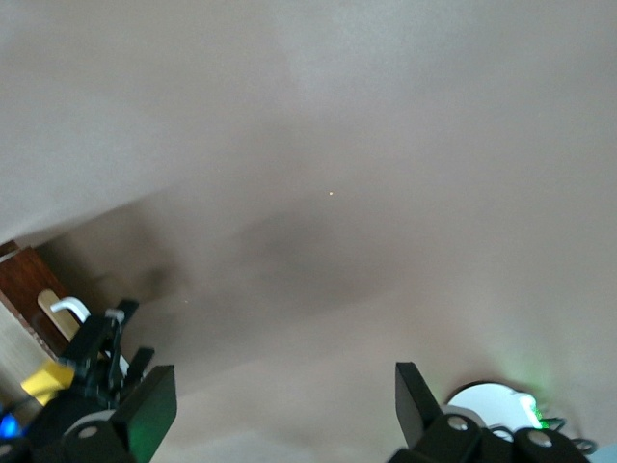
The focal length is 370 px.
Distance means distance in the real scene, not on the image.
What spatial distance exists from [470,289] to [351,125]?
1.112 ft

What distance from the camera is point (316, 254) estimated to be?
1.996 ft

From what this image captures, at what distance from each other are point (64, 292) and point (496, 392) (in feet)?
2.415

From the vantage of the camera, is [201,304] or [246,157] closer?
[246,157]

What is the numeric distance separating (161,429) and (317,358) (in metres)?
0.586

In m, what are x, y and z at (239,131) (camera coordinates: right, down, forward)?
(-0.103, -0.146, 0.537)

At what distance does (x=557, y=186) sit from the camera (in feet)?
1.813

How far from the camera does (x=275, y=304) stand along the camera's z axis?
0.648m

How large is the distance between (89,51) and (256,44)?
23.0 centimetres

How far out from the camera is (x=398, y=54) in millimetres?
492

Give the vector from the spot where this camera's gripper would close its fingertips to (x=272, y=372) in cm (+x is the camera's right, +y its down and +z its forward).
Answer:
(-6.3, 20.6, 54.5)

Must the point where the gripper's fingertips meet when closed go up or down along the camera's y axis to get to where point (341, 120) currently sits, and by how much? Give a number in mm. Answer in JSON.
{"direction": "up", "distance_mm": 219}

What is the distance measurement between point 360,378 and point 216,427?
32.4 cm

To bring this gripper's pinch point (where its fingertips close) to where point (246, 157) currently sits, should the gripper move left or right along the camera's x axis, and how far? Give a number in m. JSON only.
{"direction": "left", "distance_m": 0.085}

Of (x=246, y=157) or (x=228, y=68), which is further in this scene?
(x=246, y=157)

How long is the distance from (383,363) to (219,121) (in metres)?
0.506

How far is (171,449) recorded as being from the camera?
0.800 meters

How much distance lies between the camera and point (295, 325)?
66.4cm

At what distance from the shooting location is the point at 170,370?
14.2 centimetres

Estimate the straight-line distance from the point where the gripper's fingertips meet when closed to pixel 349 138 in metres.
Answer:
0.426

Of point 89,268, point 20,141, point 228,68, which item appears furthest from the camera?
point 89,268

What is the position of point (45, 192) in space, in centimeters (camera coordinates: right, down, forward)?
(-41.6, -6.4, 58.0)

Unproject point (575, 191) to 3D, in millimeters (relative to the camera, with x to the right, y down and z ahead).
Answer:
(396, -62, 554)

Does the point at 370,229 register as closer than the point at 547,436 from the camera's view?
No

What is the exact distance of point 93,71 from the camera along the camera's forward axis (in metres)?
0.511

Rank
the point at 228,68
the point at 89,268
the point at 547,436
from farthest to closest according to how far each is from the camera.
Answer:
the point at 89,268
the point at 228,68
the point at 547,436

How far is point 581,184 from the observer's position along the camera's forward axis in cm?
55.0
